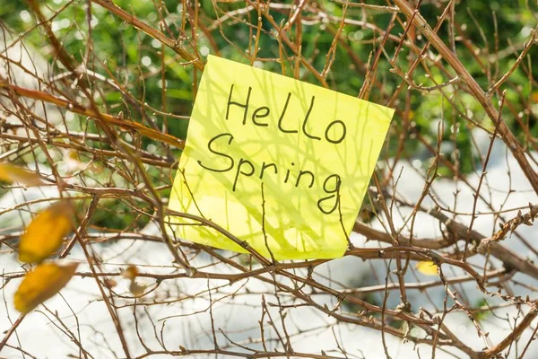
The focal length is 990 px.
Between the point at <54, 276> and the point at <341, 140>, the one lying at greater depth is the point at <341, 140>.
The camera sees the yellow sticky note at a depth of 40.5 cm.
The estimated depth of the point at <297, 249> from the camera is 40.4 cm.
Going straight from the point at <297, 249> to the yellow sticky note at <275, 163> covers 3.6 cm.
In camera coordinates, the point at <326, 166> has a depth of 40.6 cm.
